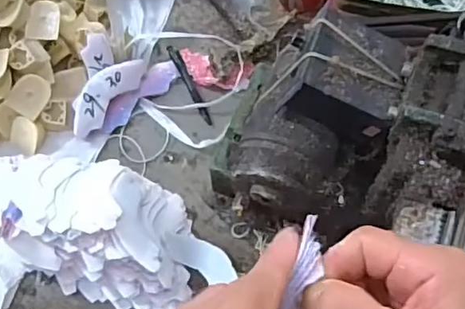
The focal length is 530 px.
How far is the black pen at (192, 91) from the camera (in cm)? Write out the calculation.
Opposite edges: (169, 46), (210, 126)
Actual size parallel to the image plane ≈ 11.8 cm
Size in pixels = √((210 - 169)² + (126 - 46)²) = 90 px
Distance = focal length · actual size / size in pixels = 530 · 11.8 / 90 = 69.5 cm
